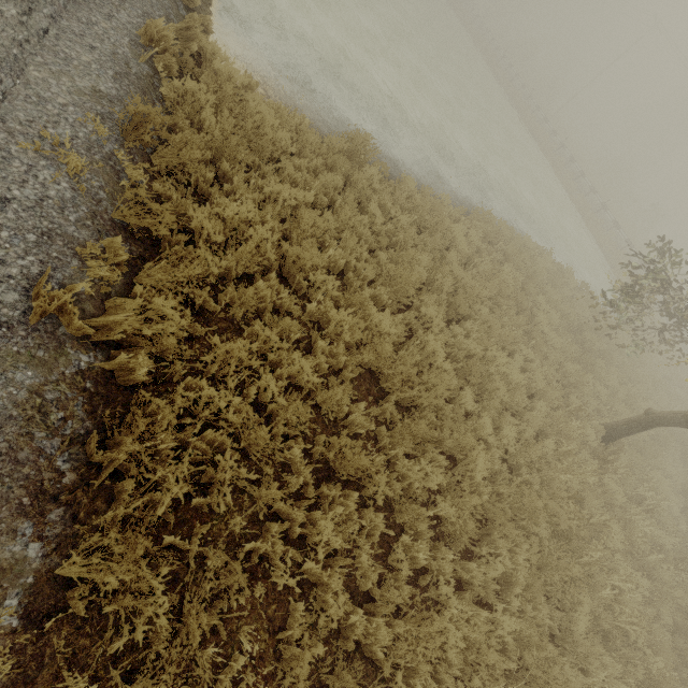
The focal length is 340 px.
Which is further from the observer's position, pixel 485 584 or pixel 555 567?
pixel 555 567

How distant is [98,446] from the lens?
3.05 m

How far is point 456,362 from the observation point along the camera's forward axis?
7.01 m

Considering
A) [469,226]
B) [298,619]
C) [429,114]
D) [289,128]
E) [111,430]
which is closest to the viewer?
[111,430]

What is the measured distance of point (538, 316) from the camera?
9.92 metres

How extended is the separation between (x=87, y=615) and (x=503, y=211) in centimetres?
1656

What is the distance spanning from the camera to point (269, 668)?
3.11 metres

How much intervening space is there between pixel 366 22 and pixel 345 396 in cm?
2099

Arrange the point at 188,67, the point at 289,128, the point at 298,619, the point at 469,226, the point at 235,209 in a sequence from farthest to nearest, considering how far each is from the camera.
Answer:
the point at 469,226, the point at 289,128, the point at 188,67, the point at 235,209, the point at 298,619

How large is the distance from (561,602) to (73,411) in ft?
24.2

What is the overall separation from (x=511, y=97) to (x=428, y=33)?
39.7 feet

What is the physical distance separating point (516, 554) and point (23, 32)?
933 centimetres

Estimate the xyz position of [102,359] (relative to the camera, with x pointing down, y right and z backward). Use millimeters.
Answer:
(150, -2317, -3303)

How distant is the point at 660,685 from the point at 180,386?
8.58m

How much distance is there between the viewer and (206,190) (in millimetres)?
5176

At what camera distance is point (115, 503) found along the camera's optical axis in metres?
2.94

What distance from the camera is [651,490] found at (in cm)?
823

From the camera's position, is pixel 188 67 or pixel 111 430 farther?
pixel 188 67

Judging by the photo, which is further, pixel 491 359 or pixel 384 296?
pixel 491 359
